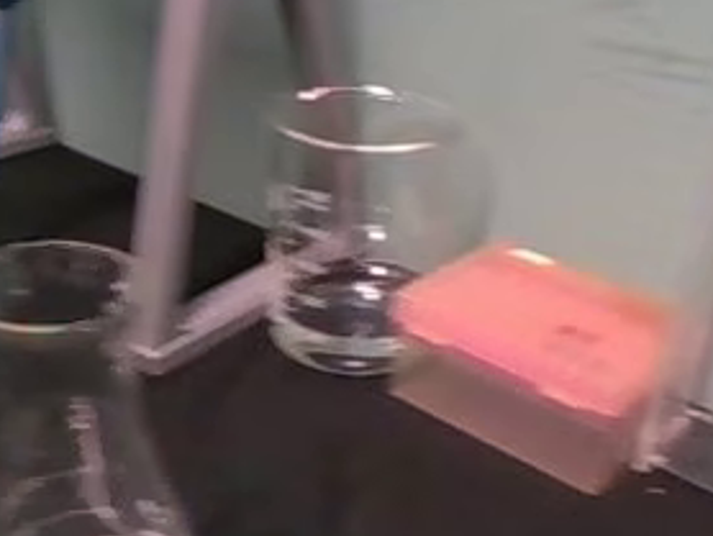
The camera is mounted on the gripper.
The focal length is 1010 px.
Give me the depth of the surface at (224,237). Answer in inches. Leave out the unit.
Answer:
24.2
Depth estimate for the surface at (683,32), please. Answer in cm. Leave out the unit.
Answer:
42.4
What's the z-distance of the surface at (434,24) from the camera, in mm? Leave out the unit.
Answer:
505
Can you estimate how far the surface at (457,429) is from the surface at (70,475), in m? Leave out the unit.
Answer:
0.233
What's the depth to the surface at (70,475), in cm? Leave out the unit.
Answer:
24.9
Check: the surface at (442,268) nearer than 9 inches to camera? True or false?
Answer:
false
